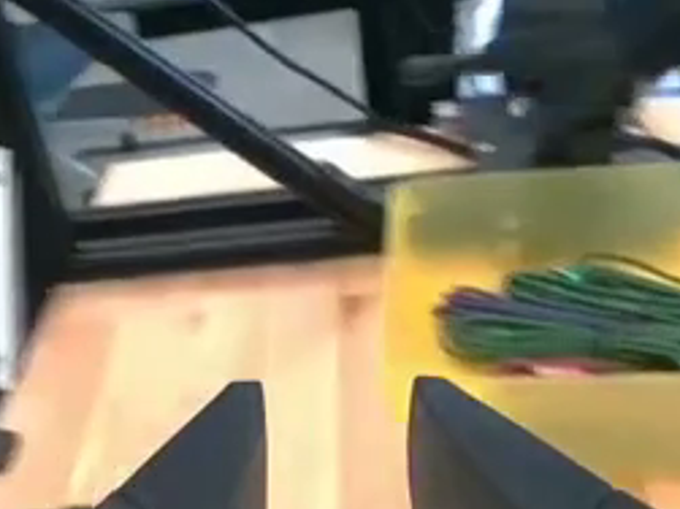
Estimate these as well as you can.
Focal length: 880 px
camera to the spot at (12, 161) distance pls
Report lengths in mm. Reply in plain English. The distance between the lens and the spot at (12, 161) is 548 mm.
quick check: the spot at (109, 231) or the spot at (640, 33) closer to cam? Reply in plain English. Of the spot at (640, 33) and the spot at (109, 231), the one nearer the lens is the spot at (640, 33).
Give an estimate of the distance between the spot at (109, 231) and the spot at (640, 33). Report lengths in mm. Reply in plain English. The distance separating the spot at (109, 231) and the spot at (640, 33) is roughly 372 mm.
